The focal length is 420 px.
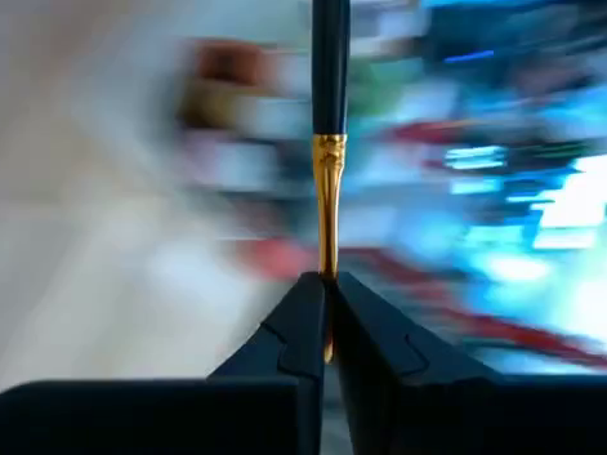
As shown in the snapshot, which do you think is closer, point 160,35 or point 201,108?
point 160,35

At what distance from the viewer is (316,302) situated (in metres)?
0.09

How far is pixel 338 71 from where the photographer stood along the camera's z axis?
3.59 inches

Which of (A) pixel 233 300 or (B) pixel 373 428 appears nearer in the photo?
(B) pixel 373 428

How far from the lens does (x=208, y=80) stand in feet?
1.05

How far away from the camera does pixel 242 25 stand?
1.088 feet

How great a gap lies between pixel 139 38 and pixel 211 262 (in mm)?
203

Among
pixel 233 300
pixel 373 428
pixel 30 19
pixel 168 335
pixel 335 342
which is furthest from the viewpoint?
pixel 233 300

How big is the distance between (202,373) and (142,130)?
0.860ft

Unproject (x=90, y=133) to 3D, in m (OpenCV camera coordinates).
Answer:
(-0.130, -0.058, 0.253)

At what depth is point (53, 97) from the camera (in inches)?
8.97

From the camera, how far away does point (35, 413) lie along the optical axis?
0.113 feet

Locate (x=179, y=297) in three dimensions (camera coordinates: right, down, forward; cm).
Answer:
(-10.9, 6.1, 36.8)

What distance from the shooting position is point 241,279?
442mm

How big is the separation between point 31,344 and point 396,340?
272 mm

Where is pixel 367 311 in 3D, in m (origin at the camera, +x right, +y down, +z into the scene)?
(0.013, 0.016, 0.083)

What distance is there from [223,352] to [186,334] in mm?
76

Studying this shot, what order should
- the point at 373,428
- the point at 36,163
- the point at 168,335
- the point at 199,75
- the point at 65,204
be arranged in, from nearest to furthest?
the point at 373,428
the point at 36,163
the point at 65,204
the point at 199,75
the point at 168,335

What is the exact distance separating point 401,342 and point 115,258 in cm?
27.3

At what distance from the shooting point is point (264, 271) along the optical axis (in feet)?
1.56

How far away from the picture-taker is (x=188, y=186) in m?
0.34

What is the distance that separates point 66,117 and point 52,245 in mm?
78

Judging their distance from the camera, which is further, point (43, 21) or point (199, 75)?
point (199, 75)
